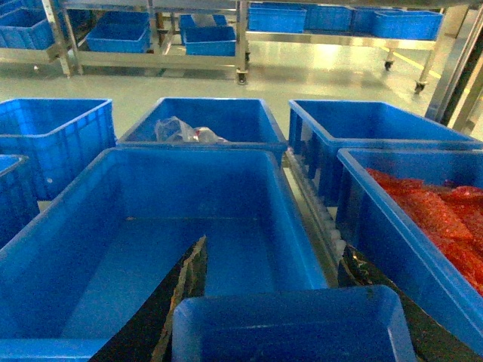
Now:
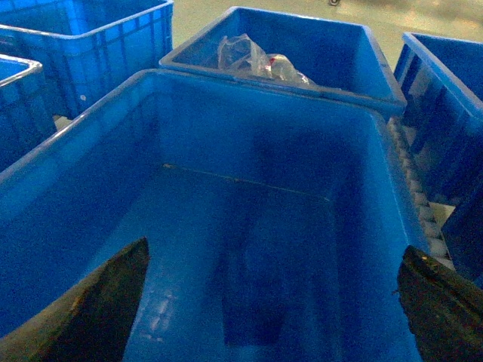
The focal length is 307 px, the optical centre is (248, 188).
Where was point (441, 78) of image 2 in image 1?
[311, 126]
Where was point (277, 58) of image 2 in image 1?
[201, 130]
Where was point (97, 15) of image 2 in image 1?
[45, 118]
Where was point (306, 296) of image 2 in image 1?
[249, 278]
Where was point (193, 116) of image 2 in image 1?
[147, 176]
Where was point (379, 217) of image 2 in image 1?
[276, 207]
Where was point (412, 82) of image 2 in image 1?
[301, 132]
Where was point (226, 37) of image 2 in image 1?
[159, 120]
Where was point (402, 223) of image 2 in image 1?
[283, 203]
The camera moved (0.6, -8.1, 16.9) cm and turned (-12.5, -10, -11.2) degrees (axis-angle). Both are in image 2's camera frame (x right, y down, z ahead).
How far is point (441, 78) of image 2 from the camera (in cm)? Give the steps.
In image 1: (311, 126)
Lens distortion: small
With the camera's turn undone = (311, 126) rotated by (12.5, 10, 11.2) degrees = (396, 67)
Parallax in x = 396 - 441 = -45 px
Pixels from centre = 396 - 248 = 148 px
Depth = (focal length × move right - pixels from centre × move ahead) / parallax = (307 × 0.6 - 148 × 16.9) / (-45) = (184.2 - 2501.2) / (-45) = -2317 / (-45) = 51.5 cm
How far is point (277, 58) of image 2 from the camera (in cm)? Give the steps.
In image 1: (201, 130)
Lens distortion: small
With the camera's turn undone = (201, 130) rotated by (12.5, 10, 11.2) degrees = (273, 54)
Parallax in x = 273 - 277 = -4 px, too small to triangulate
Depth by eye ≈ 74.1 cm
